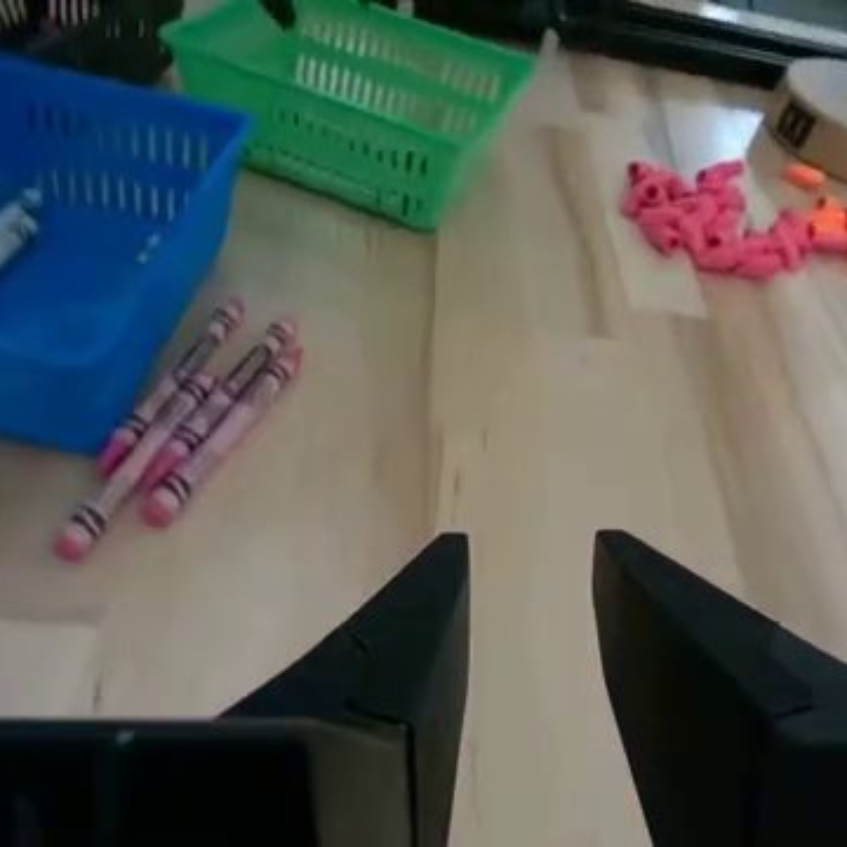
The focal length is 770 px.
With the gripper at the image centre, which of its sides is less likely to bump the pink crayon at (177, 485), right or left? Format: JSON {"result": "right"}
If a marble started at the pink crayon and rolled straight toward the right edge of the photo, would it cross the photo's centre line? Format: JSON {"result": "yes"}
